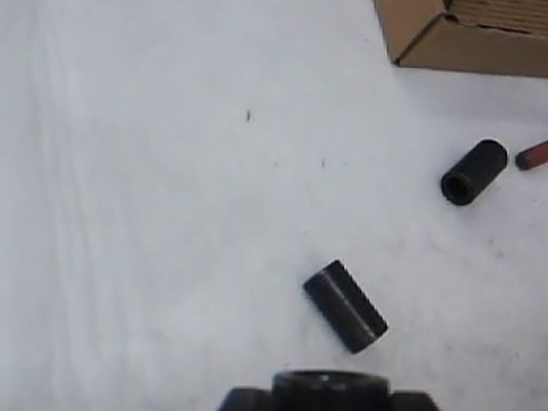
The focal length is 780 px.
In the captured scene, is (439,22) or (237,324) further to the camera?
(439,22)

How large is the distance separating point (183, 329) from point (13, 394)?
5.9cm

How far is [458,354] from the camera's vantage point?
32.2 centimetres

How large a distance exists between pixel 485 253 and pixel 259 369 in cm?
13.0

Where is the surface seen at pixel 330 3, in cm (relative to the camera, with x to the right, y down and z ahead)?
(2.7, -9.6, 37.7)

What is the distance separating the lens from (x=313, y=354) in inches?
11.55

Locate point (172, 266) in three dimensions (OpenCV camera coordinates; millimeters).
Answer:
(-37, 22, 285)

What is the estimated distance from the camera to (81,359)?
0.845 feet

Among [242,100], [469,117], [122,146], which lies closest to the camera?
[122,146]

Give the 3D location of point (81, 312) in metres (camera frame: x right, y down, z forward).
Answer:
(-0.064, 0.036, 0.264)

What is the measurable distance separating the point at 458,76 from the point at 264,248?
0.516 feet

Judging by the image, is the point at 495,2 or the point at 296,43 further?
the point at 495,2

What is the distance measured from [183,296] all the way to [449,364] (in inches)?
4.57

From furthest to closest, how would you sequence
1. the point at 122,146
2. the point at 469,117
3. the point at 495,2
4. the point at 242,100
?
the point at 495,2, the point at 469,117, the point at 242,100, the point at 122,146

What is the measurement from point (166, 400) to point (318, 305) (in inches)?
2.70

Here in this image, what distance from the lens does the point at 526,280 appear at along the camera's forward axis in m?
0.357

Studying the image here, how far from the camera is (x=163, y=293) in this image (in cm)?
27.9

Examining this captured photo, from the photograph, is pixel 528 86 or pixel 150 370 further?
pixel 528 86

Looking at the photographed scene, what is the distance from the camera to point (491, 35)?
1.205 feet

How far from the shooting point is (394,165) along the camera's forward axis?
351mm

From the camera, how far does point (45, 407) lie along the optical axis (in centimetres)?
24.7

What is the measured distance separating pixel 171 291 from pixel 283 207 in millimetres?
62

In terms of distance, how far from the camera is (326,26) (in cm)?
37.0
